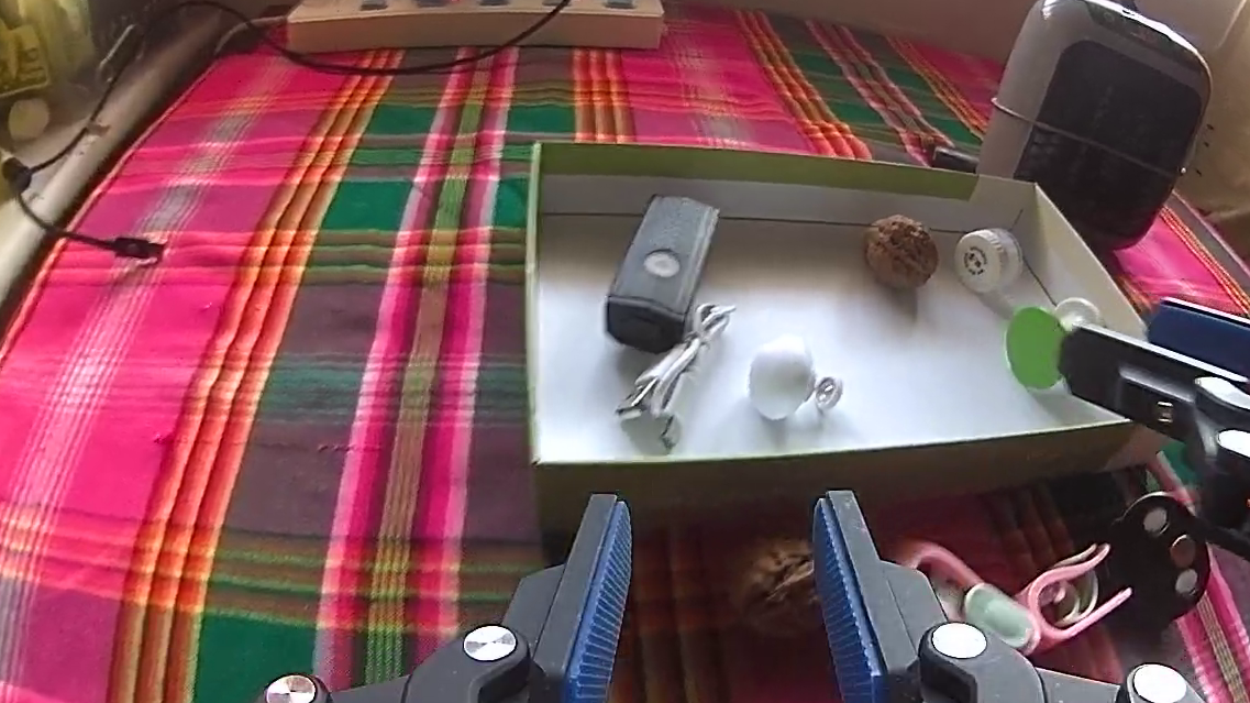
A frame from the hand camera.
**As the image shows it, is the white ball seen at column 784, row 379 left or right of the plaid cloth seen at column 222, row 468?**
Right.

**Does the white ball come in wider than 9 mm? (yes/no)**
Yes.

